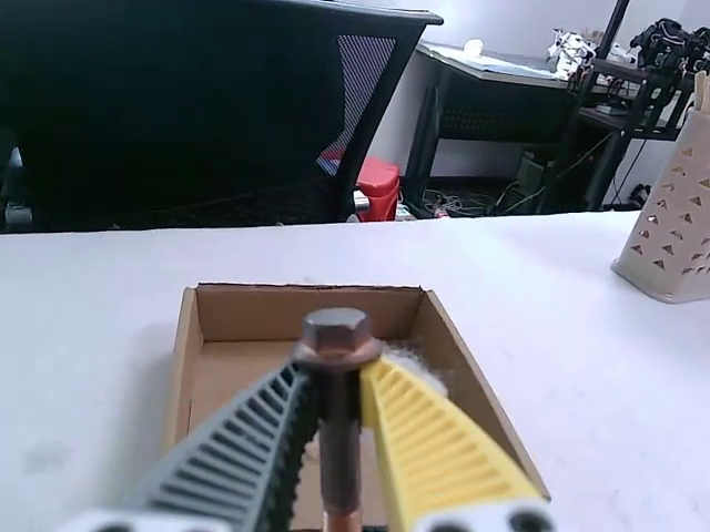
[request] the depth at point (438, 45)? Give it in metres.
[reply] Somewhere near 1.946 m.
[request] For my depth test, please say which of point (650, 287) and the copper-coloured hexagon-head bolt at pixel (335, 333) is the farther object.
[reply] Point (650, 287) is further away.
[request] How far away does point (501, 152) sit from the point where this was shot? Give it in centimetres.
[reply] Maybe 223.5 cm.
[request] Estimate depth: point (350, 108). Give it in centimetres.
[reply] Its depth is about 71.6 cm.
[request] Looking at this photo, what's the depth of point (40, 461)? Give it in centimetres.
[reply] It's roughly 24.1 cm from the lens.
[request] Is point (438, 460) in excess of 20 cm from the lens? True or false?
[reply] false
